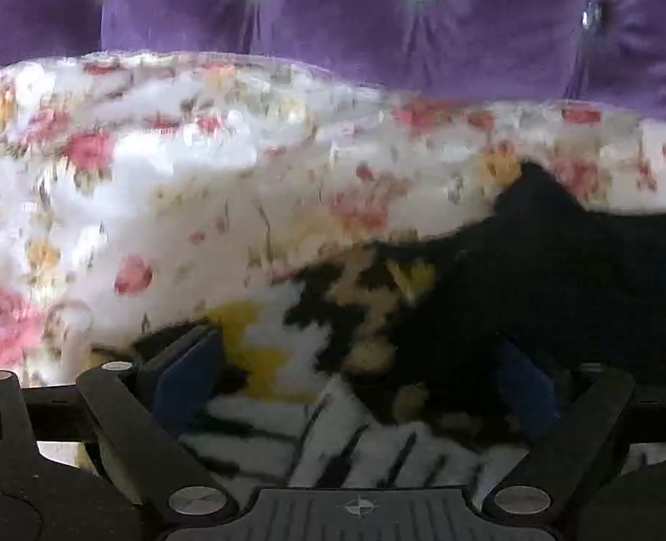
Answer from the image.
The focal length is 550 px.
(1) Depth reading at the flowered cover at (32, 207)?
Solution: About 15.5 cm.
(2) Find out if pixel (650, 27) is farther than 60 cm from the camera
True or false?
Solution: False.
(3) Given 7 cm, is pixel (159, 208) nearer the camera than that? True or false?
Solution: False.
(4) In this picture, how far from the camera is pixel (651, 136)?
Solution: About 22.1 cm.
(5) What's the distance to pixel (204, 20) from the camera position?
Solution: About 26.6 cm.
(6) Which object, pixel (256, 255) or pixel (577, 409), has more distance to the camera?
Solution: Pixel (256, 255).
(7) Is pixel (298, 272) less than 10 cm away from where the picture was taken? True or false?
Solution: False.
